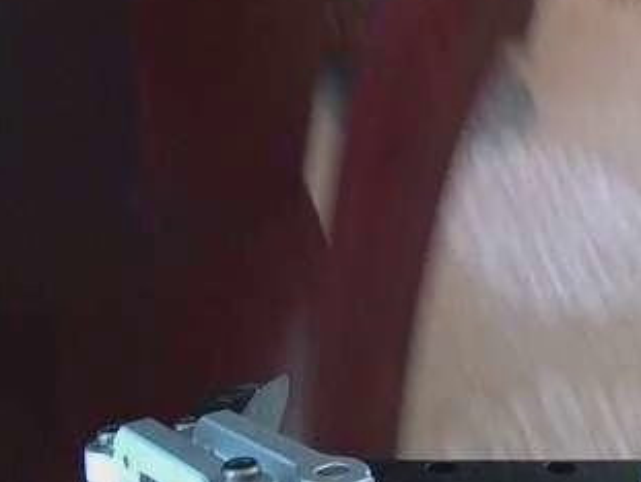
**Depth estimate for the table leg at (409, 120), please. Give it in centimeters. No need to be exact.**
41 centimeters.

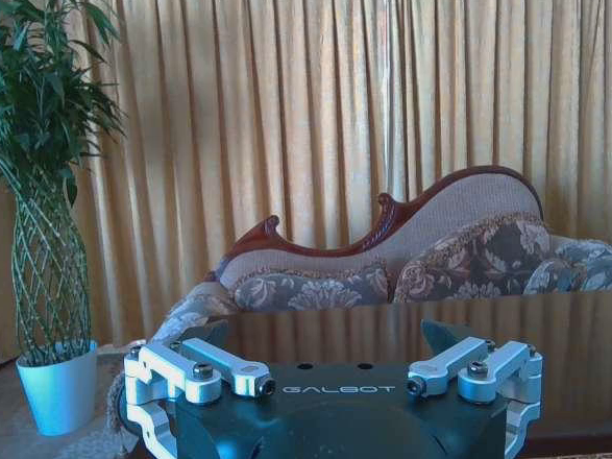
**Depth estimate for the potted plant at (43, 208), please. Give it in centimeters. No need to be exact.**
178 centimeters.

